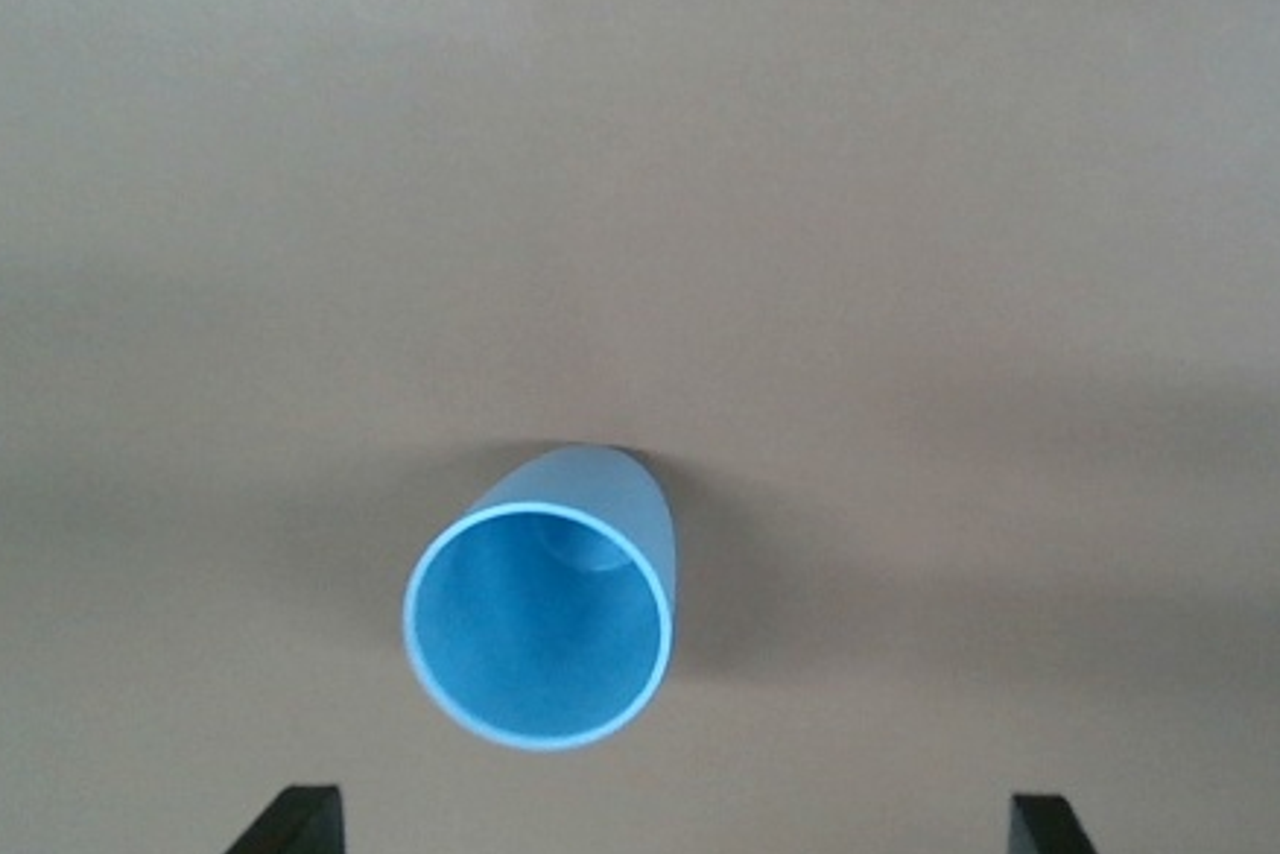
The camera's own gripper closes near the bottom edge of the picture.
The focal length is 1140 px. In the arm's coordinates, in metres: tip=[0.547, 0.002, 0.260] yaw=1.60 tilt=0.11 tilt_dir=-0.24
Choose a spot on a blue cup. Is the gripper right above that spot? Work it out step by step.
Blue cup: pixel (542, 595)
Where the gripper would land: (744, 415)
Error right in the picture ≈ -0.074 m
Error up in the picture ≈ -0.060 m
Picture right, in the arm's axes = (cos(yaw), sin(yaw)) = (cos(1.60), sin(1.60)) = (-0.029, 1.000)
Picture up, in the arm's axes = (-sin(yaw), cos(yaw)) = (-1.000, -0.029)
Move = error right * picture right + error up * picture up = -0.074 * (-0.029, 1.000) + (-0.060) * (-1.000, -0.029) = (0.062, -0.072) m
New position = tip + move = (0.547, 0.002) + (0.062, -0.072) = (0.609, -0.070) m
Length of the move = sqrt(0.062^2 + (-0.072)^2) = 0.095 m
Lined up (within 0.02 m)? 0.095 >= 0.02, so no
